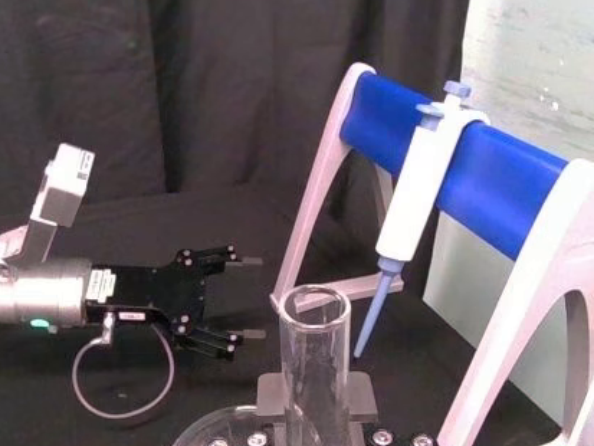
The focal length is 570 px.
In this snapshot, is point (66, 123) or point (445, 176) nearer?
point (445, 176)

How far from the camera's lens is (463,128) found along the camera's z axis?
16.19 inches

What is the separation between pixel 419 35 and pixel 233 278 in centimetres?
48.6

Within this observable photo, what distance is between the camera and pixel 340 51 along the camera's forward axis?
890mm

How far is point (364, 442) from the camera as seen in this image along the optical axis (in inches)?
5.46

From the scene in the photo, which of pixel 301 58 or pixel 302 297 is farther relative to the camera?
pixel 301 58

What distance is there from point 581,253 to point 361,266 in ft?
1.349

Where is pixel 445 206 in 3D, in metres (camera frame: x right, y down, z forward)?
(0.110, -0.012, 0.429)

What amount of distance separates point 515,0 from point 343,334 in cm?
84.8

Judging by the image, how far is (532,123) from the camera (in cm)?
85.5

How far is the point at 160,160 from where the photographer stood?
0.878 m

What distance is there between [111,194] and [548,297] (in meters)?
0.692

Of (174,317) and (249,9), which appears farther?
(249,9)

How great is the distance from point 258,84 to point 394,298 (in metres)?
0.404

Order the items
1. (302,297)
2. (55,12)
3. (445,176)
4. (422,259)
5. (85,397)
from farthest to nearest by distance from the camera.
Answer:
(422,259)
(55,12)
(85,397)
(445,176)
(302,297)

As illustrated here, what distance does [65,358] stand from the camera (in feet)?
1.822

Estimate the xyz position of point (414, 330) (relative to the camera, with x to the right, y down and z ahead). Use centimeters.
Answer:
(13.1, 11.9, 64.0)

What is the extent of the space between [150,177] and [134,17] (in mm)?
244

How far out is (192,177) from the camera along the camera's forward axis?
92.6 cm

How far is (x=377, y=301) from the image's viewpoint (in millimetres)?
467

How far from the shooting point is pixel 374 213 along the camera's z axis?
1.022 metres

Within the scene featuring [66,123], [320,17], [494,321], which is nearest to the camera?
[494,321]

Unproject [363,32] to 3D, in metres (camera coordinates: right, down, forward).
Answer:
(0.103, -0.298, 0.885)
